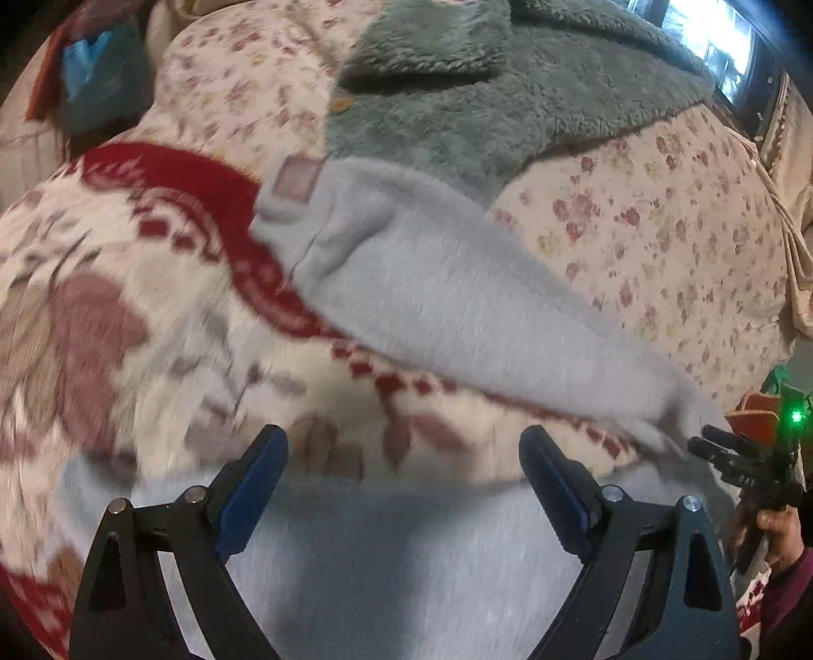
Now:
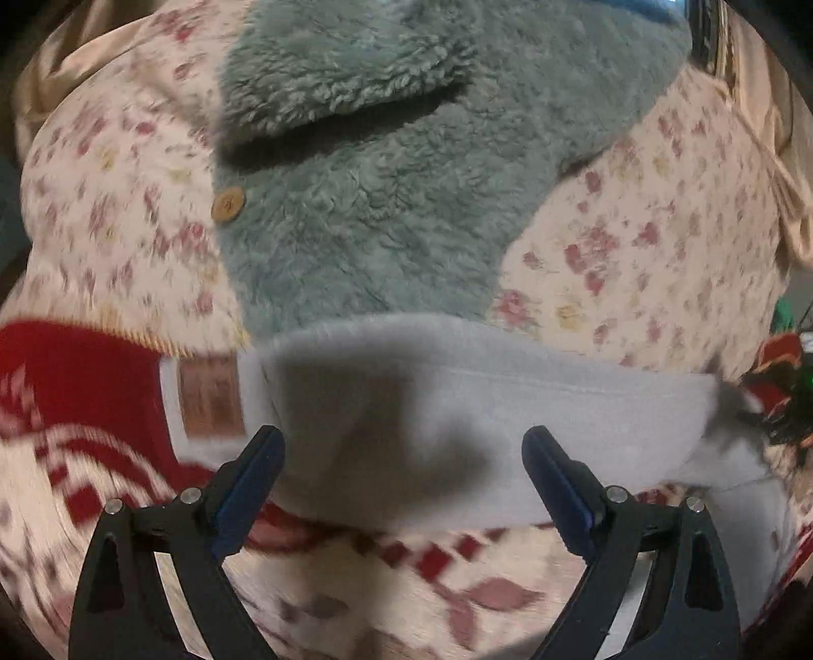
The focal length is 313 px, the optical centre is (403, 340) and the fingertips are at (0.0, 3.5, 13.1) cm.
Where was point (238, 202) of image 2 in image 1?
[347, 104]
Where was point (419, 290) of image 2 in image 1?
[440, 171]
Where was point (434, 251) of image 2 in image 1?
[453, 152]
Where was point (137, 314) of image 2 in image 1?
[244, 156]
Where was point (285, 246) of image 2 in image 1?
[367, 135]
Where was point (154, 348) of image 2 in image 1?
[251, 178]
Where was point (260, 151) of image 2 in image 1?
[367, 85]
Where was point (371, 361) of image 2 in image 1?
[399, 194]
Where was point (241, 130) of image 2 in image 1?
[363, 66]
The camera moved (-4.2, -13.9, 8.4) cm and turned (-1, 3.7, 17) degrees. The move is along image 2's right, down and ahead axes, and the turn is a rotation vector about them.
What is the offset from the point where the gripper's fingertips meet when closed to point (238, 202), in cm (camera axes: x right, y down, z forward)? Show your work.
In image 1: (347, 104)
Lens distortion: too large to triangulate
Depth ≈ 17.4 cm
Right of the camera ≈ -11.1 cm
Down from the camera ≈ -9.4 cm
Offset = (right, down, depth) - fingertips = (-11.1, -9.4, 17.4) - (0.0, 3.5, 13.1) = (-11.1, -12.9, 4.3) cm
Between the fingers? no
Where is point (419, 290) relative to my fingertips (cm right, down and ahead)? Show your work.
In image 1: (440, 171)
Lens distortion: too large to triangulate
Depth ≈ 19.1 cm
Right of the camera = (x - centre x) × depth / focal length = (419 - 403) × 19.1 / 313 = 1.0 cm
Down from the camera = (y - centre y) × depth / focal length = (290 - 340) × 19.1 / 313 = -3.1 cm
Offset = (right, down, depth) - fingertips = (1.0, -3.1, 19.1) - (0.0, 3.5, 13.1) = (1.0, -6.6, 6.0) cm
Between the fingers? no
